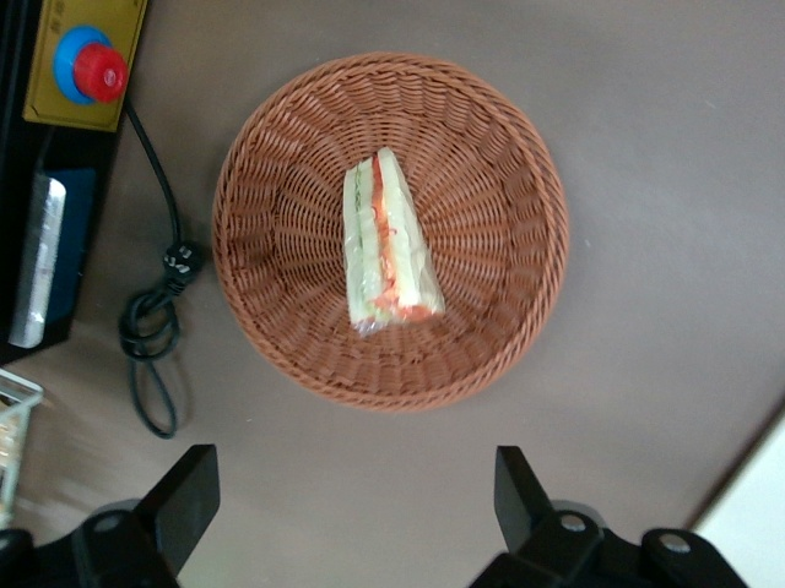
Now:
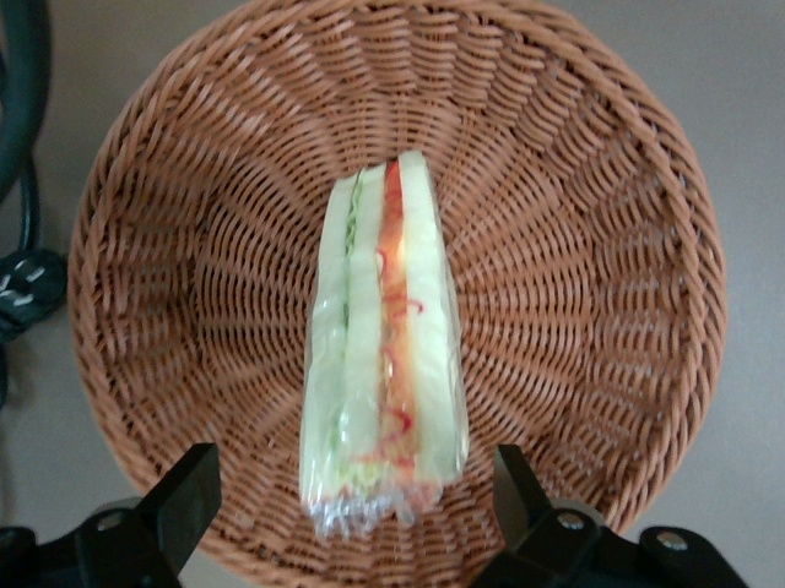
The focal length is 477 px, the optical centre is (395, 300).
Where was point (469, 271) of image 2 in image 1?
[429, 209]
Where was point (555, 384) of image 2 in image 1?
[493, 268]
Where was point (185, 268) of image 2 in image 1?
[269, 236]
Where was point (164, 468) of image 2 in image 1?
[280, 347]
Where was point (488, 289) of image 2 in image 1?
[442, 218]
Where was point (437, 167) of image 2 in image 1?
[401, 152]
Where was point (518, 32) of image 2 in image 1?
[427, 77]
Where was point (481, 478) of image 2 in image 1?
[459, 331]
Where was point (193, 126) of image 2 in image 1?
[263, 155]
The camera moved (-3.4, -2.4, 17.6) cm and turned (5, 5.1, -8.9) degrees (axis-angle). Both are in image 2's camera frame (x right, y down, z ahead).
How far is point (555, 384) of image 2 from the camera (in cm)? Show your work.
Match in image 1: (493, 268)
Lens distortion: small
Without the rotation = (493, 268) rotated by (-5, -5.1, 8.9) degrees = (450, 322)
Parallax in x = 450 − 555 = -105 px
Pixels from centre = 450 − 395 = 55 px
Depth = (focal length × move right − pixels from centre × move ahead) / parallax = (477 × (-3.4) − 55 × 17.6) / (-105) = (-1621.8 − 968) / (-105) = -2589.8 / (-105) = 24.7 cm
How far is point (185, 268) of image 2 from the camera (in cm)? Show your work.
Match in image 1: (269, 236)
Lens distortion: small
Without the rotation = (269, 236) rotated by (-5, -5.1, 8.9) degrees = (233, 254)
Parallax in x = 233 − 185 = 48 px
Pixels from centre = 233 − 395 = -162 px
Depth = (focal length × move right − pixels from centre × move ahead) / parallax = (477 × (-3.4) − (-162) × 17.6) / 48 = (-1621.8 − (-2851.2)) / 48 = 1229.4 / 48 = 25.6 cm
